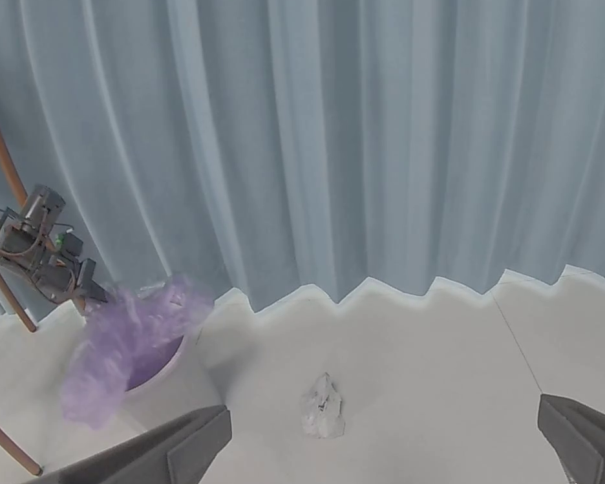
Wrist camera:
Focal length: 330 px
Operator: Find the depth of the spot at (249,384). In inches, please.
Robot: about 27.4 in
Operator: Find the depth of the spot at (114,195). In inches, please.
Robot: about 31.4 in
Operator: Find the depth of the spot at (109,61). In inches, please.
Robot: about 22.3 in
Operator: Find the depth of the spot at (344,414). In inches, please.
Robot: about 23.1 in
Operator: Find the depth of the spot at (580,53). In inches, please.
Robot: about 17.2 in
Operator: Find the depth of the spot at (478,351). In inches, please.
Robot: about 24.2 in
